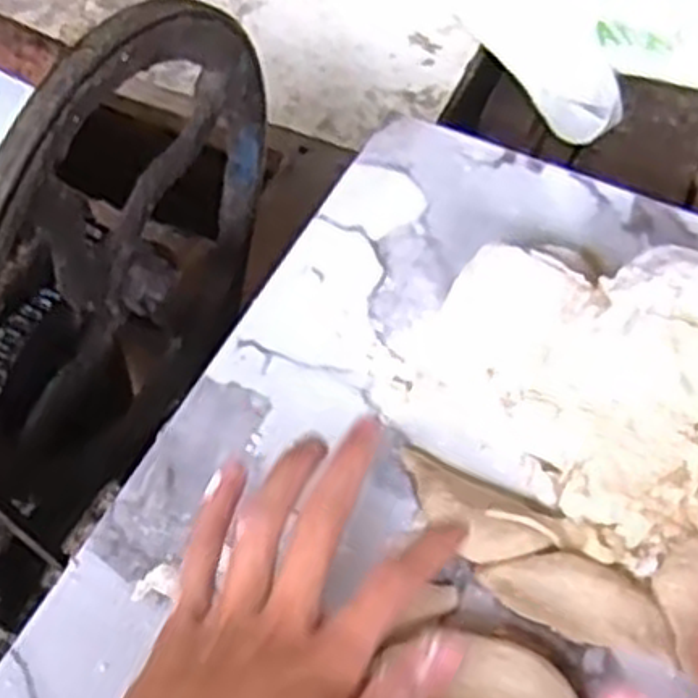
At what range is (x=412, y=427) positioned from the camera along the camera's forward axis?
48.5cm

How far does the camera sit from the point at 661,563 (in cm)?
44.4

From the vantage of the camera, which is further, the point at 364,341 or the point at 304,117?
the point at 304,117

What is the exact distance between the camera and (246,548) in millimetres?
373

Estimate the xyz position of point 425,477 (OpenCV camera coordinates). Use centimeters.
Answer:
(3.3, 5.6, 46.2)

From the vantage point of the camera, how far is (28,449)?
51.3 cm

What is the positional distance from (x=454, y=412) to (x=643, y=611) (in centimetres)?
11.9

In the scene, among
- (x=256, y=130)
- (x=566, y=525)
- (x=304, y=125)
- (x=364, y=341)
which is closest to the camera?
(x=566, y=525)

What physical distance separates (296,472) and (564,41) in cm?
64.1

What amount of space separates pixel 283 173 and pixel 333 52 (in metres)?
0.116

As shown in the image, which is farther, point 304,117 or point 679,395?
point 304,117

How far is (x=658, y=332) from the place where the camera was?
46.6 centimetres

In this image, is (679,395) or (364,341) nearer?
(679,395)

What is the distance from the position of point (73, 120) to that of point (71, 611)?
0.199m

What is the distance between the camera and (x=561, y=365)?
476 mm

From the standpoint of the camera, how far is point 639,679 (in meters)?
0.419

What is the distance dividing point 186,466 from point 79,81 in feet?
0.546

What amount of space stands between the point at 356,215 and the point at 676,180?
0.652 meters

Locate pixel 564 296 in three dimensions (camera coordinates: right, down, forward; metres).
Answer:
(0.095, -0.022, 0.492)

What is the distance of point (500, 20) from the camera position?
0.966 metres

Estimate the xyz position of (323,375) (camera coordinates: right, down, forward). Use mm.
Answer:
(-12, 13, 504)

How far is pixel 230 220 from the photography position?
624 mm

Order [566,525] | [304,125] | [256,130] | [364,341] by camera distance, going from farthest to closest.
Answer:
[304,125] → [256,130] → [364,341] → [566,525]
